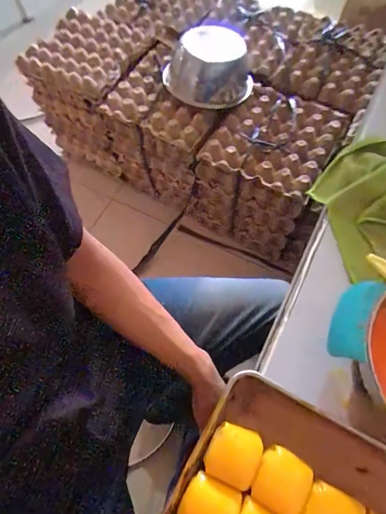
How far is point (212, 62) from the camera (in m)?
0.804
